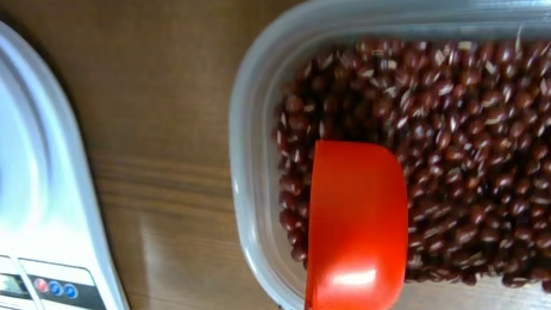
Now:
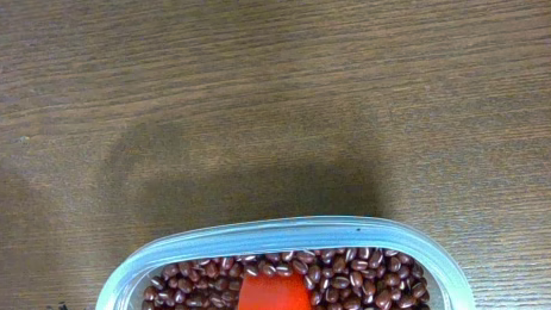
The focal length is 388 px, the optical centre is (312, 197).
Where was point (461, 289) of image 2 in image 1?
out of view
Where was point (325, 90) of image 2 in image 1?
out of view
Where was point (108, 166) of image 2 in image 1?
out of view
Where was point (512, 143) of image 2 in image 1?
out of view
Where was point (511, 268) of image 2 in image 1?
out of view
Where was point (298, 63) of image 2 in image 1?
out of view
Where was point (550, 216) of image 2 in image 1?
out of view
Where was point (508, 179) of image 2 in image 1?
out of view
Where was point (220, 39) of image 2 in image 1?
out of view
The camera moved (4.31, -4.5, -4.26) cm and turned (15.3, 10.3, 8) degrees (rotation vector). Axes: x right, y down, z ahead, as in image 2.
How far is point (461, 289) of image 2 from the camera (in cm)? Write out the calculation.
In image 1: out of view, so can't triangulate
Estimated depth: about 14.9 cm
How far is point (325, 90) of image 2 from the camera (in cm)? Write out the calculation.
In image 1: out of view, so can't triangulate
Estimated depth: about 22.0 cm
